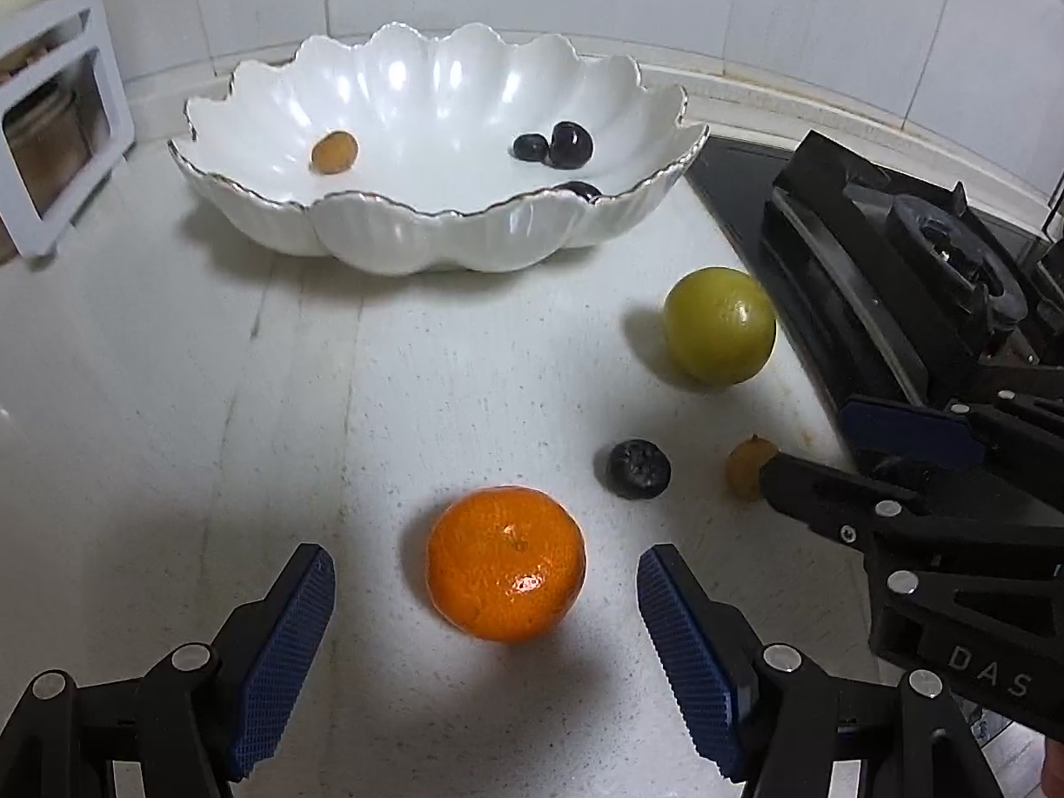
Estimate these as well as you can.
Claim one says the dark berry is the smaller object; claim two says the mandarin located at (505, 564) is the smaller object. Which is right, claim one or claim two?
claim one
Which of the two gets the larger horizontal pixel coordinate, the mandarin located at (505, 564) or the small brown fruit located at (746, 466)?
the small brown fruit
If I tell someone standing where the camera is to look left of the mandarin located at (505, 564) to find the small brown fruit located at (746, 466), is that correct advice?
no
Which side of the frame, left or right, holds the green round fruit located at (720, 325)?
right
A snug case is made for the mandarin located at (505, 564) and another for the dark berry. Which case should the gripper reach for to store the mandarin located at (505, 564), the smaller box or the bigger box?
the bigger box
